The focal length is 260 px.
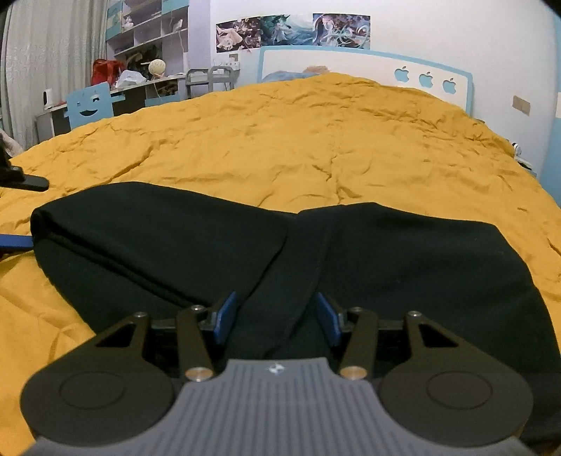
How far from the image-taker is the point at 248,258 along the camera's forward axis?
0.162 meters

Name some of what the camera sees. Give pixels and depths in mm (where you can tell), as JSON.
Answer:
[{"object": "yellow bedspread", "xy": [316, 140], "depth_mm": 532}, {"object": "blue chair", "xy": [89, 105], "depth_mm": 1465}, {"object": "black pants", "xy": [386, 253]}]

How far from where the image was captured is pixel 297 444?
0.041m

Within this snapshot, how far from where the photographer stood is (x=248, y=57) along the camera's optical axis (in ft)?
5.959

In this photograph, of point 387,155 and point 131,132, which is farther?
point 131,132

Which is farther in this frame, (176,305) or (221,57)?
(221,57)

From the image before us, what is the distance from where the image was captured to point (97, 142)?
544 mm

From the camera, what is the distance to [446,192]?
0.314 meters

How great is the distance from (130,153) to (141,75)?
2207 mm

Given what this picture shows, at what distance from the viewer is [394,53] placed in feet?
4.536

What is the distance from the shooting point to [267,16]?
1.571m

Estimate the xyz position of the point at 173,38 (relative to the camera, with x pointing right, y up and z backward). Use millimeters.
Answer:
(-951, 1802, -1793)

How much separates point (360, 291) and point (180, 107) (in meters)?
0.948

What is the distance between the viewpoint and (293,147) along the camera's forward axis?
478 mm

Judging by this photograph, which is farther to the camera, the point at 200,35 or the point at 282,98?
the point at 200,35

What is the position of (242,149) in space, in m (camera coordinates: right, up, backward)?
(-0.064, 0.156, -0.463)

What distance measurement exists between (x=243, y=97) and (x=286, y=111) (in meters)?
0.248

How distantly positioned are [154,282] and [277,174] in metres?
0.245
